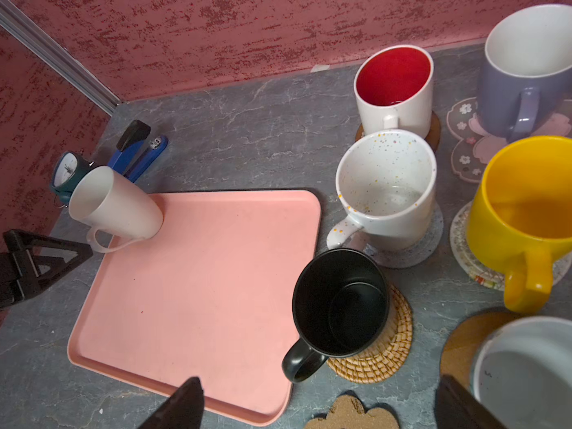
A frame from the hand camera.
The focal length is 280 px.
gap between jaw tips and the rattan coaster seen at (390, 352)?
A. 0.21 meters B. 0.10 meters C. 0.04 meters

A.

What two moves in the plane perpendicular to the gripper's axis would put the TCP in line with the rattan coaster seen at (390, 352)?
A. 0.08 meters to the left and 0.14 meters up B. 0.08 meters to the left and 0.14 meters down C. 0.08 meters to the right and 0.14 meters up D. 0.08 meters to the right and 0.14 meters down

D.

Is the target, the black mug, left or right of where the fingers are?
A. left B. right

B.

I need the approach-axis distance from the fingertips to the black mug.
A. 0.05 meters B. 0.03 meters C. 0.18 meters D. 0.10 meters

C.

